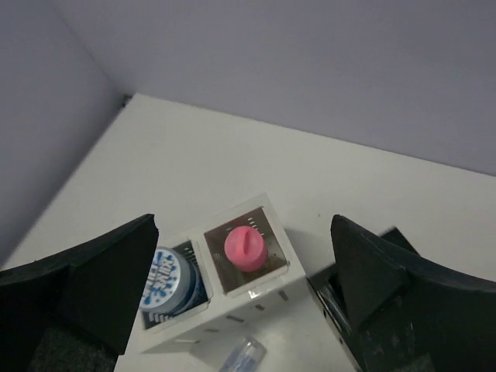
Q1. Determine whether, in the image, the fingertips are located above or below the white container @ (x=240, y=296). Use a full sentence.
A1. In the image, the fingertips are above the white container @ (x=240, y=296).

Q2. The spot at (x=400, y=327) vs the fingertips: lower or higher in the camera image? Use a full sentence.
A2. In the camera image, the spot at (x=400, y=327) appears lower than the fingertips.

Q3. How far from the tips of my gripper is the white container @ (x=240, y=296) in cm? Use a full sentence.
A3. The white container @ (x=240, y=296) lies roughly 18.7 cm from the fingertips.

